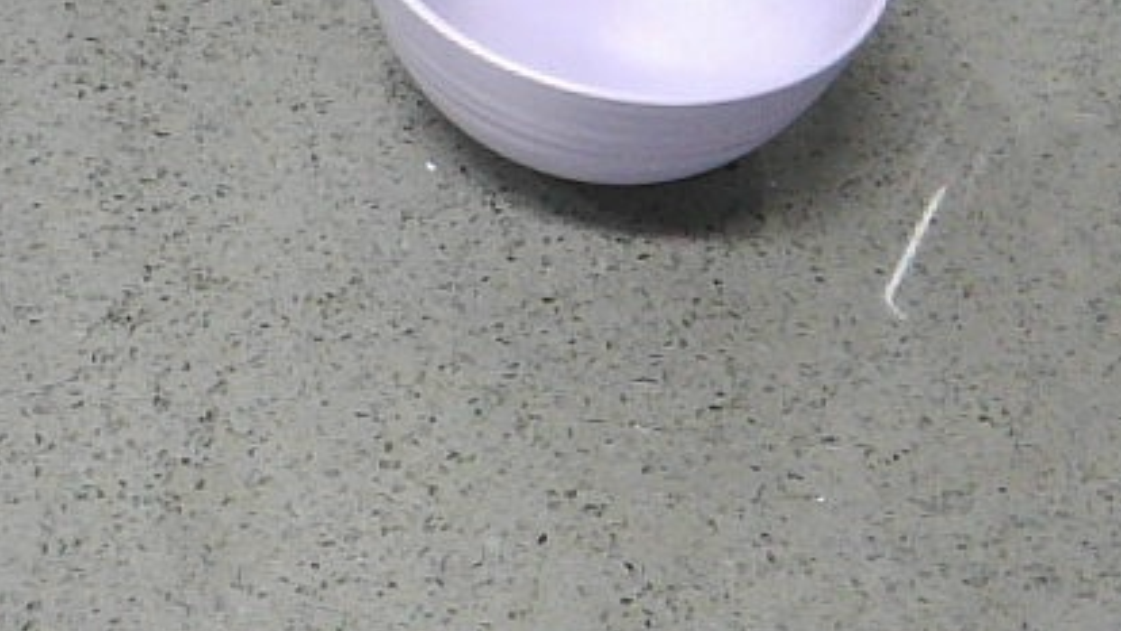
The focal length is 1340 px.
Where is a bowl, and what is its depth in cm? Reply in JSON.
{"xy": [624, 4], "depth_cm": 38.3}
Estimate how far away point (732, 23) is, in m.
0.375
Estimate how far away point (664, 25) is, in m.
0.381
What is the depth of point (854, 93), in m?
0.393
